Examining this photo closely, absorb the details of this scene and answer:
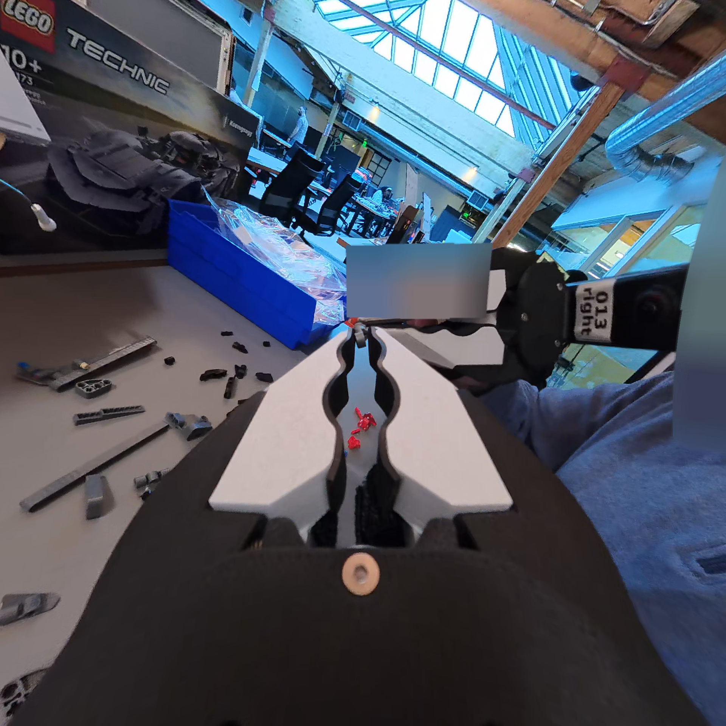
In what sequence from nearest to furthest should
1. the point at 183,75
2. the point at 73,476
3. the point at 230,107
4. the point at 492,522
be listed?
1. the point at 492,522
2. the point at 73,476
3. the point at 183,75
4. the point at 230,107

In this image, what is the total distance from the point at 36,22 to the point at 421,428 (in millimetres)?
486

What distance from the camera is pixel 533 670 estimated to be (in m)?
0.040

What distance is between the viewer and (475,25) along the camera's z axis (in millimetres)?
4480

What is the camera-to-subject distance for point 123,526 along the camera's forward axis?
0.214 meters

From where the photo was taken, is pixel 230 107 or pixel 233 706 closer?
pixel 233 706

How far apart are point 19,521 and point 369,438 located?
32.4cm

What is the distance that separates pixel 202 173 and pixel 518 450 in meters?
0.650

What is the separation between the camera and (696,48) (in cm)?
269.3

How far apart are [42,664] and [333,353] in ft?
0.728

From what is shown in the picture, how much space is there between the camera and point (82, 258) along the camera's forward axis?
1.365ft

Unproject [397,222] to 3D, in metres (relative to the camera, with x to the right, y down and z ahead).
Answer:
(0.202, -0.828, 1.795)

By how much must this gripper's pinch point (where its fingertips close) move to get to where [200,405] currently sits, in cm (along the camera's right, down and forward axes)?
(-17.4, 6.1, 17.4)

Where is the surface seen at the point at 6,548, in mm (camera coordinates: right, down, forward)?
(-209, 109, 179)

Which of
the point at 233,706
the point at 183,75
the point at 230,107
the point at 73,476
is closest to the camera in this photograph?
the point at 233,706

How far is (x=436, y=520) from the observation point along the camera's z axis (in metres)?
0.060

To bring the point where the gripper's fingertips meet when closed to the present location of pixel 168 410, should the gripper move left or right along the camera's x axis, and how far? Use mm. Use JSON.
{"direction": "left", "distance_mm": 193}

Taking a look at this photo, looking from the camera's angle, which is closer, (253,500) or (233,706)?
(233,706)

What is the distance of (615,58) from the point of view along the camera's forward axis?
9.329ft

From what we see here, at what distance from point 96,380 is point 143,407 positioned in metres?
0.047

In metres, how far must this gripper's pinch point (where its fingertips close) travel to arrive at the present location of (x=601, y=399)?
0.364

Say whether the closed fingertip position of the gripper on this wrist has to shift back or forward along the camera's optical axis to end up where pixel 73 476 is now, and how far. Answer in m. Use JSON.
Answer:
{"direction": "forward", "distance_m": 0.064}

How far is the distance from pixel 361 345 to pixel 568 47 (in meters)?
4.535

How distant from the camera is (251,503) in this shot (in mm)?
64

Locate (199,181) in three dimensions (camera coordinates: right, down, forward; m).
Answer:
(-0.285, -0.315, 0.529)

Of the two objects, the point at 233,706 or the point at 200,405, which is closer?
the point at 233,706

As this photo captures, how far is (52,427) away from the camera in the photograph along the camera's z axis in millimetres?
240
